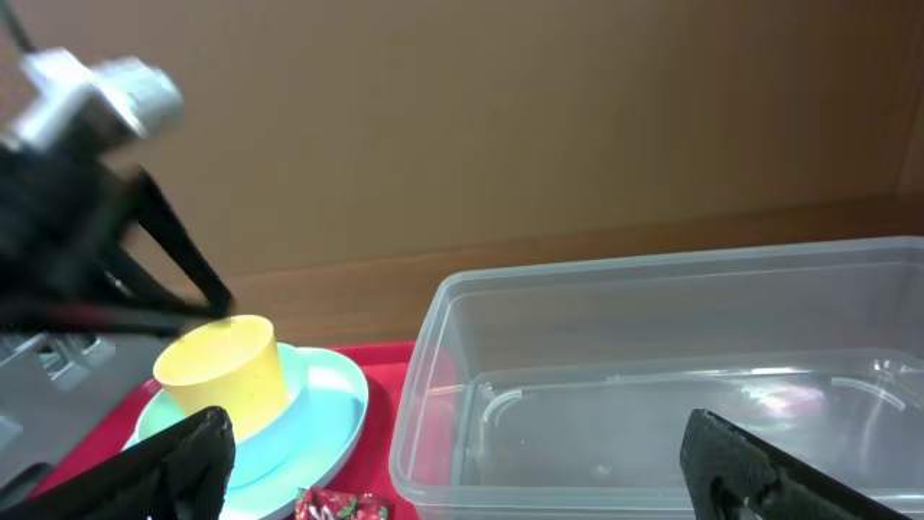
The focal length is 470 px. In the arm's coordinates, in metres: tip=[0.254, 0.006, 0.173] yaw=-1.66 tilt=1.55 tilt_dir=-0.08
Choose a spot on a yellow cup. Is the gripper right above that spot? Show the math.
Yellow cup: at (217, 367)
Spot straight below the gripper: below the image
Error right in the image ≈ -0.176 m
Error up in the image ≈ 0.173 m
Image right, in the arm's axes = (cos(yaw), sin(yaw)) = (cos(-1.66), sin(-1.66)) = (-0.089, -0.996)
Image up, in the arm's axes = (-sin(yaw), cos(yaw)) = (0.996, -0.089)
Move = error right × image right + error up × image up = -0.176 × (-0.089, -0.996) + 0.173 × (0.996, -0.089) = (0.188, 0.160) m
New position = tip + move = (0.254, 0.006) + (0.188, 0.160) = (0.442, 0.166) m
Length of the move = √(0.188² + 0.160²) = 0.247 m
Lined up (within 0.02 m)? 0.247 ≥ 0.02, so no
